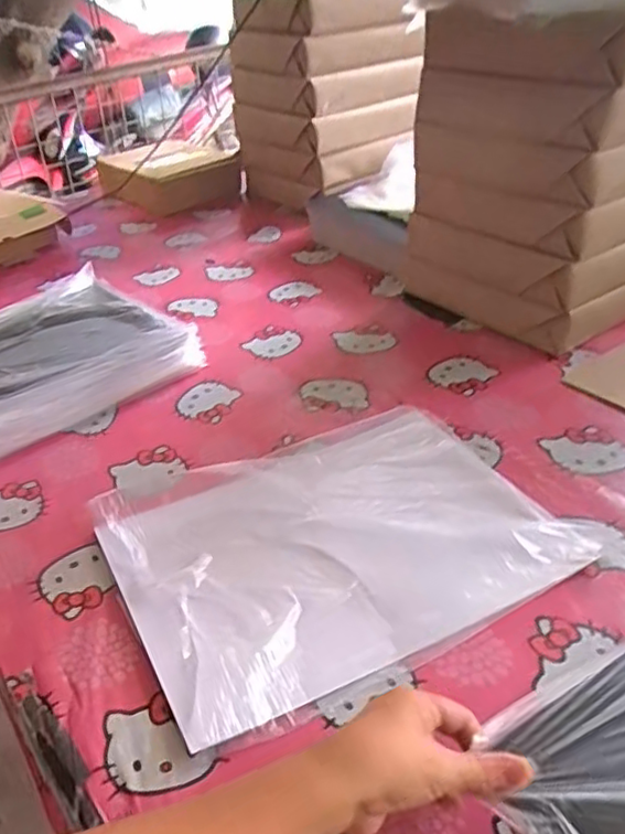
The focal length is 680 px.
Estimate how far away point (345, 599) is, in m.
0.605
